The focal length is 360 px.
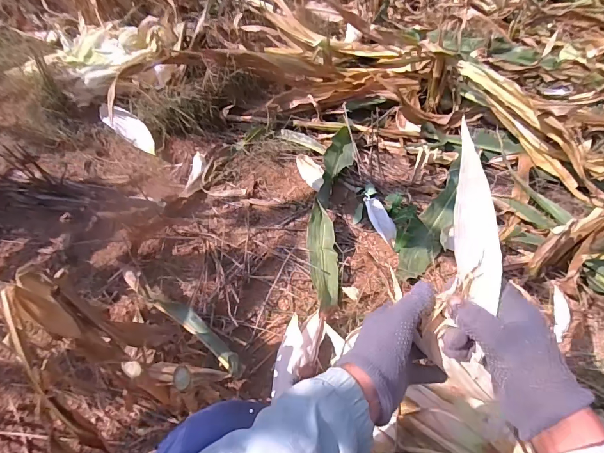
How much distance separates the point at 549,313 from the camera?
83.0 cm

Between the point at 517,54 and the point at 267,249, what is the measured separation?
145.0cm

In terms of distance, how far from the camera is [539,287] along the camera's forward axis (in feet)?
2.933

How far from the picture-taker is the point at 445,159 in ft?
3.821

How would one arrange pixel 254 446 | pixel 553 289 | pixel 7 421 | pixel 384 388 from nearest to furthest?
pixel 254 446
pixel 384 388
pixel 7 421
pixel 553 289

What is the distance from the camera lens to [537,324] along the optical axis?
0.265 m

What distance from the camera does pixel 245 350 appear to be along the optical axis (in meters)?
0.776

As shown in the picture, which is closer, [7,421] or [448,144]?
[7,421]

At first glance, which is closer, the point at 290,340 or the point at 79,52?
the point at 290,340

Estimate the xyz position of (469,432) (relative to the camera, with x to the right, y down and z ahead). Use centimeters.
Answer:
(28.3, 34.8, 58.2)

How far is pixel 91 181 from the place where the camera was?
110.8 centimetres

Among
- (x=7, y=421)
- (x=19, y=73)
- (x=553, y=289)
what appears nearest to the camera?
(x=7, y=421)

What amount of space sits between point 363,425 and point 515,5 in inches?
101.29

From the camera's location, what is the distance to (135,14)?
1498mm

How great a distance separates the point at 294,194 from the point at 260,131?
0.256m

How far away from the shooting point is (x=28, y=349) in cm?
43.7

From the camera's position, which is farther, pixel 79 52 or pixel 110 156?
pixel 79 52

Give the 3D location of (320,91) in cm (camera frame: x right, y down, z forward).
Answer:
(7.7, -52.0, 136.8)

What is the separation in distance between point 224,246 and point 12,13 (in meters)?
1.651

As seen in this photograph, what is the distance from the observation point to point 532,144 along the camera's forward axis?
1.121 m

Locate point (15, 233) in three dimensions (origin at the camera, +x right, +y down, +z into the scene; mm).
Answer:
(-752, 20, 994)

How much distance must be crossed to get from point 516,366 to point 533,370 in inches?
0.44

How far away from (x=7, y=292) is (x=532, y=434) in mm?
529
